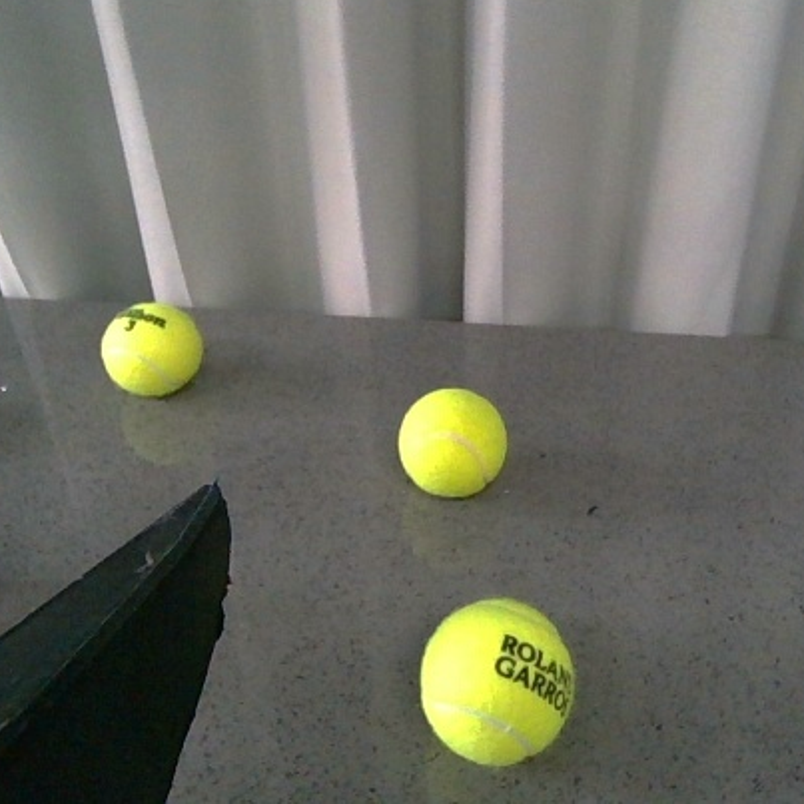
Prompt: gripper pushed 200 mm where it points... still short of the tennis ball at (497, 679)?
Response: No.

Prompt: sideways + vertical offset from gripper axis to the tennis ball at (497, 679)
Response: Left: 3 mm and down: 214 mm.

